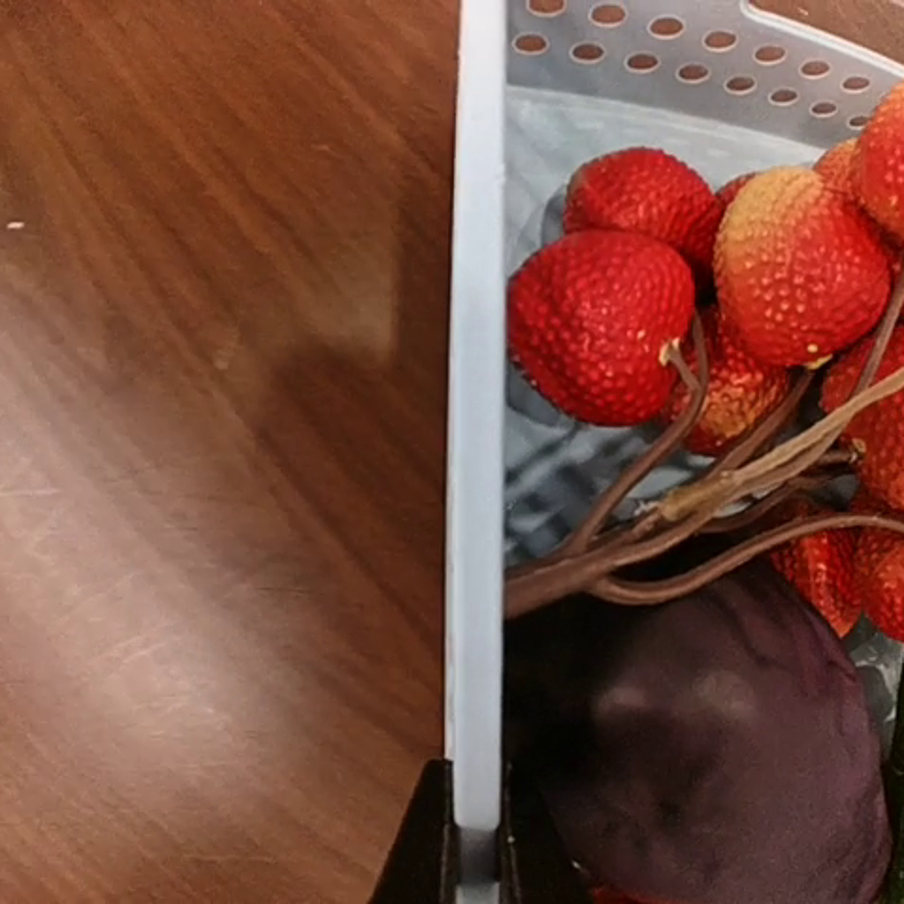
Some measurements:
Which side of the jaws is the basket seen at 722,83 on in the picture, left or right?
Right.

To line up with the dark purple eggplant seen at 650,758, should the gripper sidestep left or right?
Right.

Which way in the image, up or down, should the robot move the dark purple eggplant seen at 650,758 to put it at the basket seen at 722,83?
Up.

